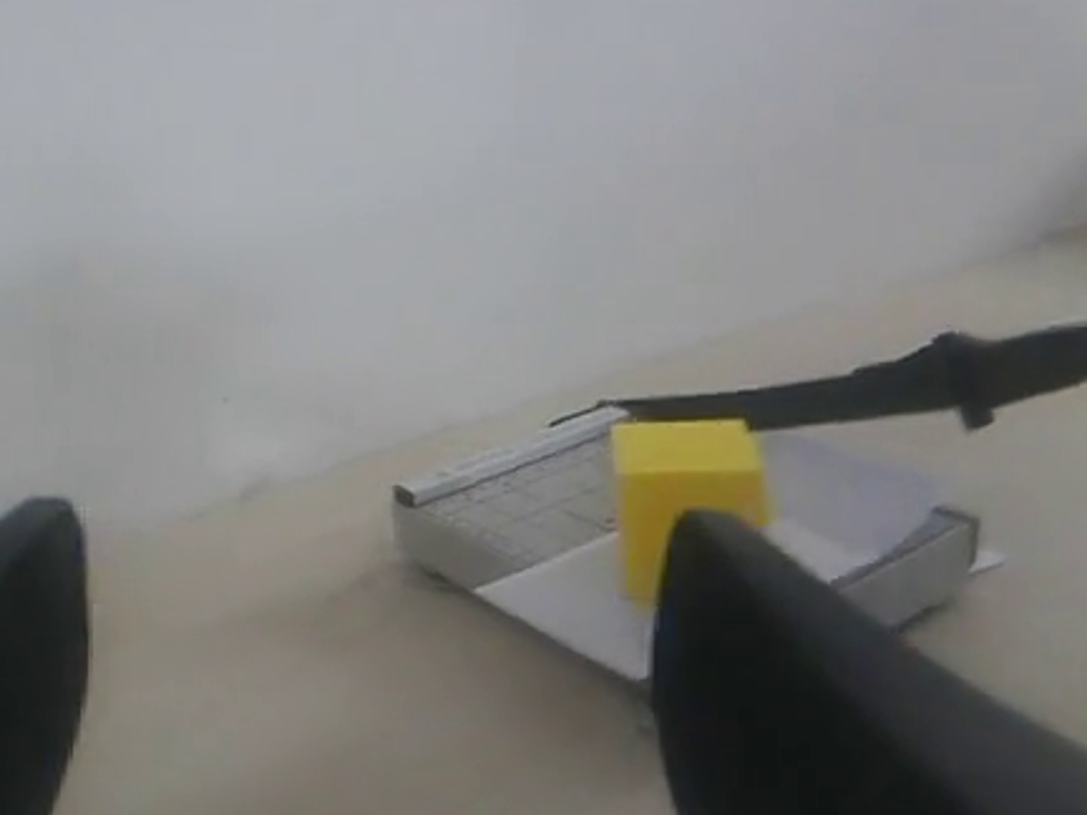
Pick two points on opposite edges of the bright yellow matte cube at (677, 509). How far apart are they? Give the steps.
Actual span ≈ 6.2 cm
Opposite edges: (617, 514), (765, 504)
Span in pixels = √((765 - 617)² + (514 - 504)²) = 148 px
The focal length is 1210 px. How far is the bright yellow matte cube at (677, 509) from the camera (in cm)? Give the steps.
Depth = focal length · actual span / span in pixels = 1210 · 6.2 / 148 = 50.7 cm
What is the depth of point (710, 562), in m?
0.105
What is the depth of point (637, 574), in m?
0.531
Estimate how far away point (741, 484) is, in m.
0.512
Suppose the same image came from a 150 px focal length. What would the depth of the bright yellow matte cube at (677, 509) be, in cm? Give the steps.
Depth = focal length · actual span / span in pixels = 150 · 6.2 / 148 = 6.3 cm
